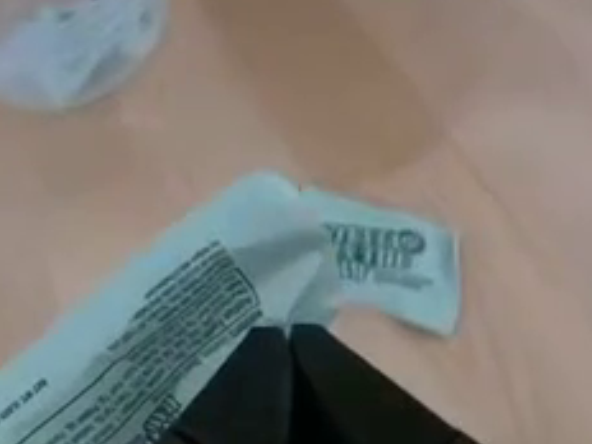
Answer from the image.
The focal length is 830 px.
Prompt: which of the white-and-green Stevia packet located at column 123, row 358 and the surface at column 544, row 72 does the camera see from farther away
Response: The surface at column 544, row 72, I'd say.

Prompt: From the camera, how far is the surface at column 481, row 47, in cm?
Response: The surface at column 481, row 47 sits about 30.3 cm away.

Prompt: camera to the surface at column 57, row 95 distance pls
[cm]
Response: Looks like 30.6 cm.

